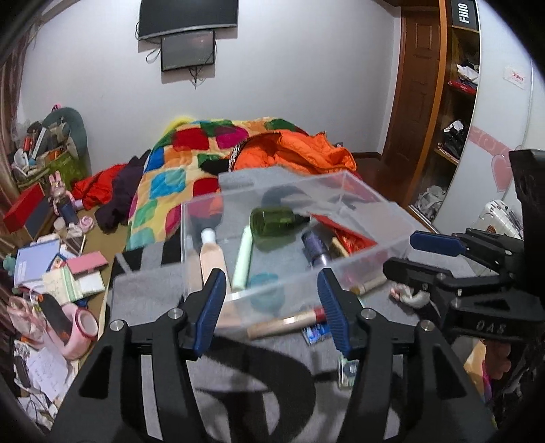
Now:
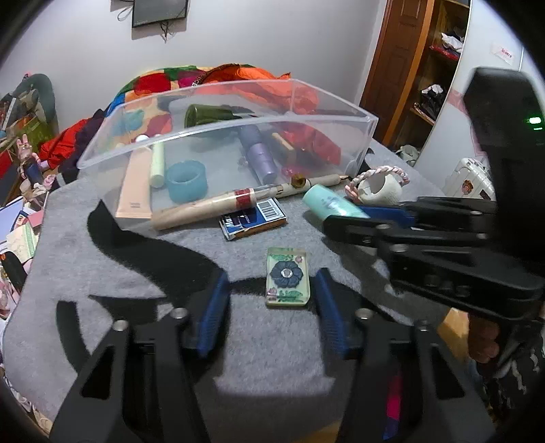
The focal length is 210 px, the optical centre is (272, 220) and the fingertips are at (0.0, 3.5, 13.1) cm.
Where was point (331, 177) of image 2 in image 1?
[380, 279]
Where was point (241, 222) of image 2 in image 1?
[318, 332]
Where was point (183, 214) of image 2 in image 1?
[275, 329]
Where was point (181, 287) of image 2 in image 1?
[280, 381]
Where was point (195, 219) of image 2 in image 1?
[283, 332]
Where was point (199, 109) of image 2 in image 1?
[265, 213]
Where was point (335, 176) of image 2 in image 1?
[383, 277]
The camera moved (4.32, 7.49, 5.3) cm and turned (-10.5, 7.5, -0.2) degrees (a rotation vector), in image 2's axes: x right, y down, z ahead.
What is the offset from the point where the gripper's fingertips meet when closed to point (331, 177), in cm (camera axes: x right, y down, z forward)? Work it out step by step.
Same point in image 1: (380, 279)
Lens distortion: too large to triangulate
Depth by eye ≈ 20.8 cm
Right of the camera ≈ 6.1 cm
Down from the camera ≈ -4.5 cm
From the fingertips = (right, down, depth) - fingertips = (6.1, -4.5, 20.8) - (0.0, 3.5, 13.1) = (6.1, -8.0, 7.7) cm
Between the fingers? no
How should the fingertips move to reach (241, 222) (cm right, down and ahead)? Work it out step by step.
Same point in image 1: (318, 332)
Lens distortion: too large to triangulate
Depth by eye ≈ 15.6 cm
Right of the camera = (x - centre x) · depth / focal length = (241 - 272) · 15.6 / 210 = -2.3 cm
Down from the camera = (y - centre y) · depth / focal length = (222 - 220) · 15.6 / 210 = 0.1 cm
From the fingertips = (right, down, depth) - fingertips = (-2.3, 0.1, 15.6) - (0.0, 3.5, 13.1) = (-2.3, -3.4, 2.5) cm
Between the fingers? no
